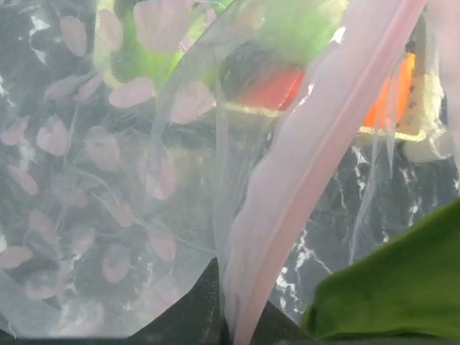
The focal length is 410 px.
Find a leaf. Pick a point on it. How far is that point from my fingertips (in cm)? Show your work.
Where the fingertips would meet: at (227, 268), depth ≈ 14.9 cm
Leaf: at (73, 29), depth ≈ 31.9 cm
Ahead = object depth − fingertip depth = 31.9 − 14.9 = 17.0 cm
Right of the fingertips ≈ -12.5 cm
Down from the fingertips ≈ -16.8 cm
Distance = √(ahead² + right² + down²) = √(17.0² + (-12.5)² + (-16.8)²) = 27.0 cm
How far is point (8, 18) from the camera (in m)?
0.312
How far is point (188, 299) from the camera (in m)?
0.103
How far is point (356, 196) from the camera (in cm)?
44.3
